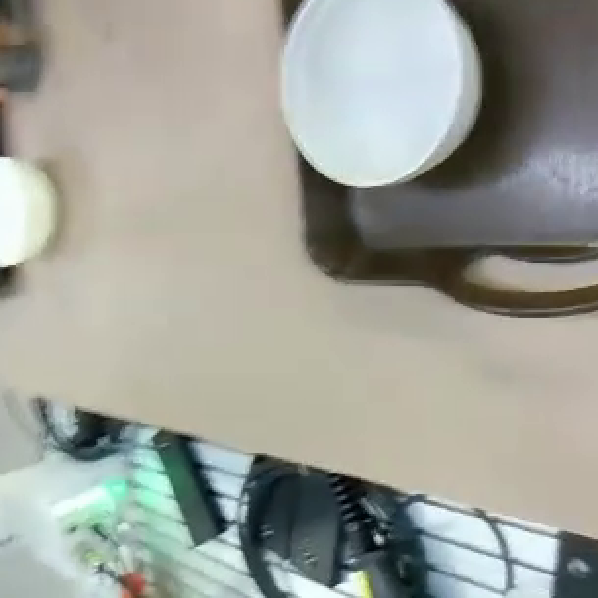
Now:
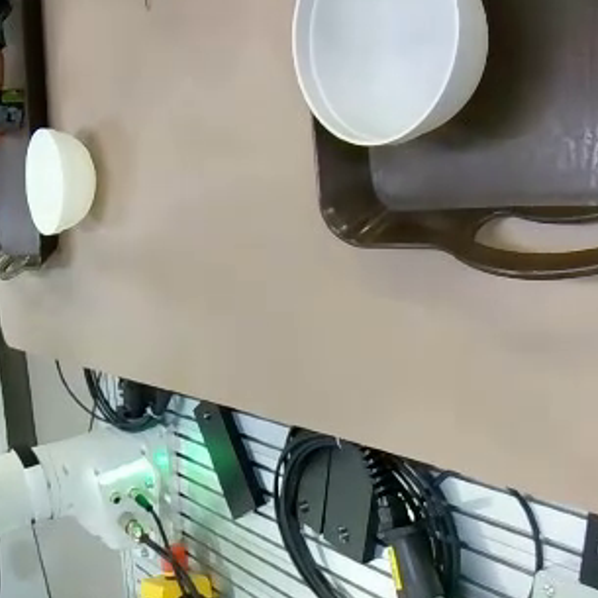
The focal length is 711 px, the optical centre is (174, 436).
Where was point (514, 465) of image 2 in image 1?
[497, 486]
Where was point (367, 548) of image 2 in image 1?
[334, 572]
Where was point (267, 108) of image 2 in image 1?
[243, 143]
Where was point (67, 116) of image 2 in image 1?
[23, 146]
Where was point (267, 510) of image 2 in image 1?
[229, 537]
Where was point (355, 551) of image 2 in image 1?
[322, 576]
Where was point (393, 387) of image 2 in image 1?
[373, 419]
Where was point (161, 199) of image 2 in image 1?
[126, 231]
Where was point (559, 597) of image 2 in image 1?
out of view
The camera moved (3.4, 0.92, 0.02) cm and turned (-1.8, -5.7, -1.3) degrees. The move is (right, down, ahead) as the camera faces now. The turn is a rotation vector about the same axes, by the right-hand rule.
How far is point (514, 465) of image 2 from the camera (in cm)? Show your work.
Match in image 1: (497, 486)
Lens distortion: too large to triangulate
Depth by eye ≈ 33.9 cm
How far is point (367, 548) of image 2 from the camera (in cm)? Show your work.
Match in image 1: (334, 572)
Lens distortion: too large to triangulate
Depth by eye ≈ 65.0 cm
